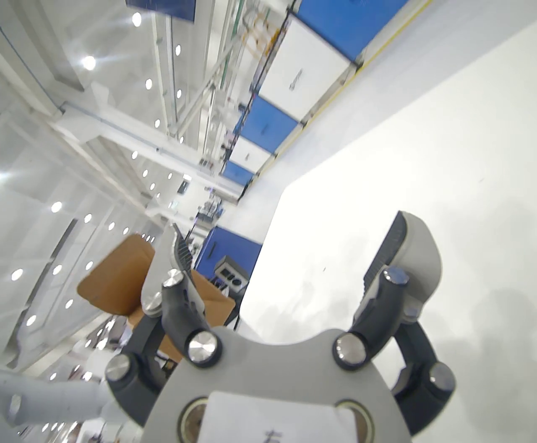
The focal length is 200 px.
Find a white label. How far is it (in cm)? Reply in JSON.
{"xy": [232, 419], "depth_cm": 4.3}
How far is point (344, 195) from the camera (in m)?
0.529
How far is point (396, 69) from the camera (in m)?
2.028
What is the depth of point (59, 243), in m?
4.508
